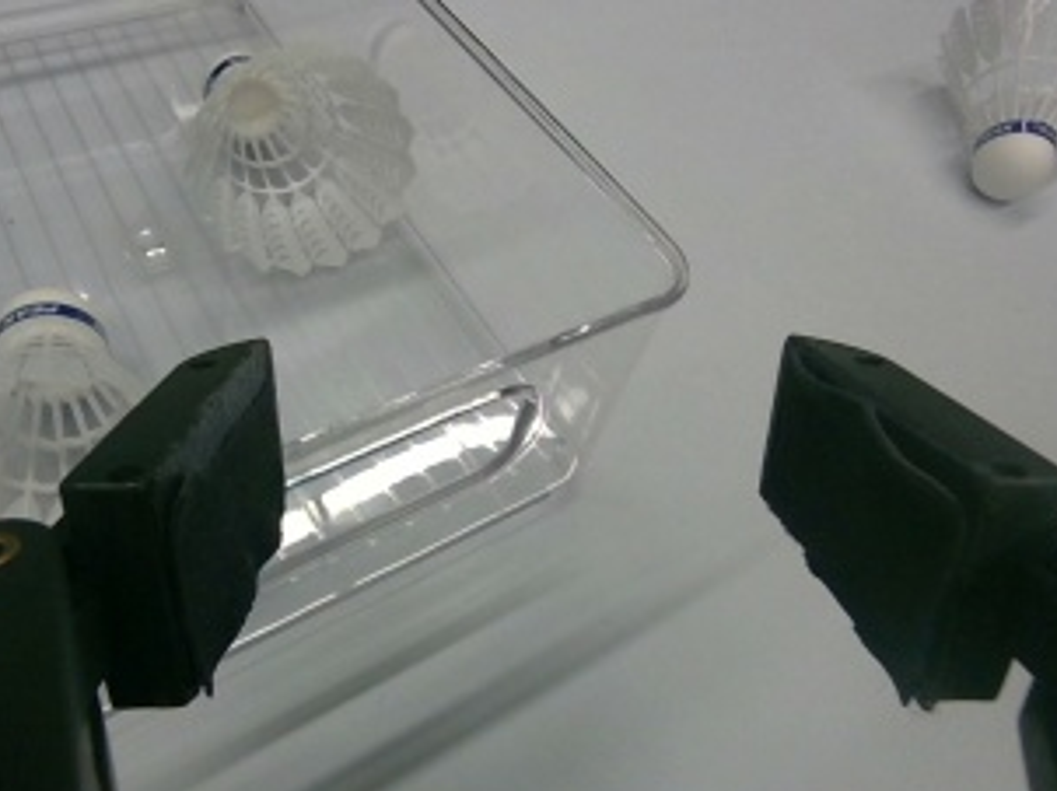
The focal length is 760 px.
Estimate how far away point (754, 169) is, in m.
0.29
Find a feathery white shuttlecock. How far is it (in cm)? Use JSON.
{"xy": [1030, 50], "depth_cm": 28.5}
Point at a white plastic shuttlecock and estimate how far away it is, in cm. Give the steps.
Pixel: (299, 169)
Endpoints: (291, 270), (311, 51)
Span in pixels = sqrt((311 - 291)^2 + (270 - 51)^2) = 220 px
Real span ≈ 6.4 cm
Depth = focal length * real span / span in pixels = 760 * 6.4 / 220 = 22.1 cm
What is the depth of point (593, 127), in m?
0.29
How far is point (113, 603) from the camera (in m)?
0.07
